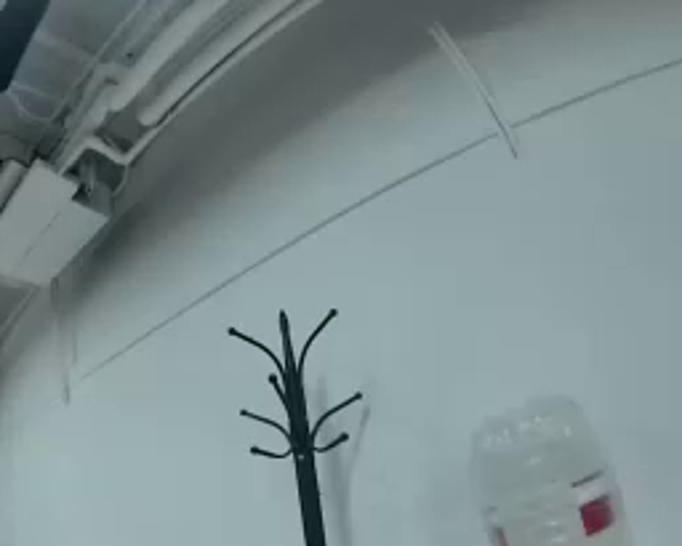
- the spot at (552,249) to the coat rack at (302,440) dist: 33 inches
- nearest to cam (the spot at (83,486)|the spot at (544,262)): the spot at (544,262)
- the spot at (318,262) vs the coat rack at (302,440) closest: the coat rack at (302,440)
